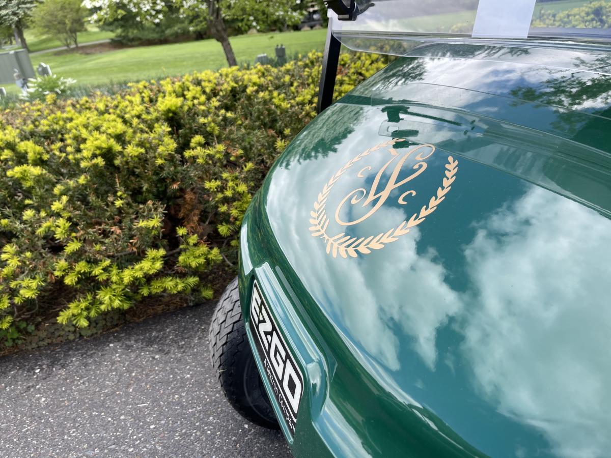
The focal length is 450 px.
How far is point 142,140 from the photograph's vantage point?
2564 millimetres

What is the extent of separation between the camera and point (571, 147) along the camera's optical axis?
40.4 inches

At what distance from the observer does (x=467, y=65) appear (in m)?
1.46

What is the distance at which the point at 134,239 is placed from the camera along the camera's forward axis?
7.82 feet

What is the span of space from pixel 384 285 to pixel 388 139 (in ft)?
1.75

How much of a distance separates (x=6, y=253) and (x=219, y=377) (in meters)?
1.41

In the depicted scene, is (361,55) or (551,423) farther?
(361,55)

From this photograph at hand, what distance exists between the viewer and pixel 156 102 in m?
3.34

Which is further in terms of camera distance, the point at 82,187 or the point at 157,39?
the point at 157,39

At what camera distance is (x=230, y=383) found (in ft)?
5.56

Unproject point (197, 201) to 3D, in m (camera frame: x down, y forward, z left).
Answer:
(-0.16, 2.65, 0.64)

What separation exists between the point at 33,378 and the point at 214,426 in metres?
1.06

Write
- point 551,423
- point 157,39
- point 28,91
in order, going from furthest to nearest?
point 157,39
point 28,91
point 551,423

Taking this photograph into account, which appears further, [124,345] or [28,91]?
[28,91]

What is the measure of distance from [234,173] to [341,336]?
183cm

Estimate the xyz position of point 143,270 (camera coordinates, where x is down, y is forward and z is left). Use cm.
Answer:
(22, 235, 85)

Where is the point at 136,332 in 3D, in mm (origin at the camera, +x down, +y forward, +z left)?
(590, 2562, 969)

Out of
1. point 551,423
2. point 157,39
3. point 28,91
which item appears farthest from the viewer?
point 157,39

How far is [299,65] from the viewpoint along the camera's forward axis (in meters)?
4.06

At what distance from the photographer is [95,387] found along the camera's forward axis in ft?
7.24

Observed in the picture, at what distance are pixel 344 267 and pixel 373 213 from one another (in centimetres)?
16

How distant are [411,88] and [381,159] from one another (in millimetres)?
416

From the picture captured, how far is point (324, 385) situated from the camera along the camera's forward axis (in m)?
0.99
